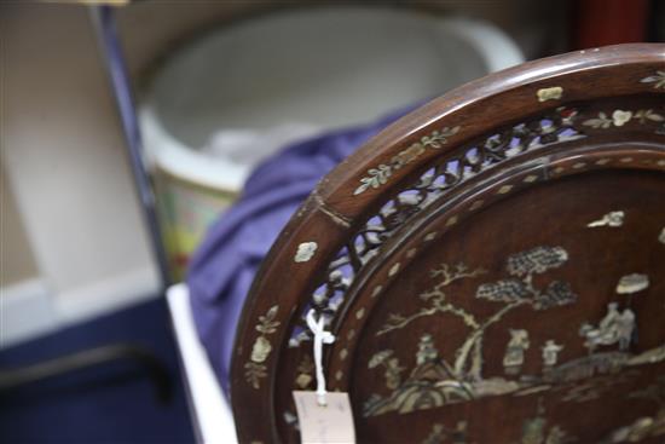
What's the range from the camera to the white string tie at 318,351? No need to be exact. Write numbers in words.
seven hundred seventy-eight millimetres

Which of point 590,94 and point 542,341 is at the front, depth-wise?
point 590,94

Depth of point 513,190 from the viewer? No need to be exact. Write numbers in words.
seven hundred forty-five millimetres

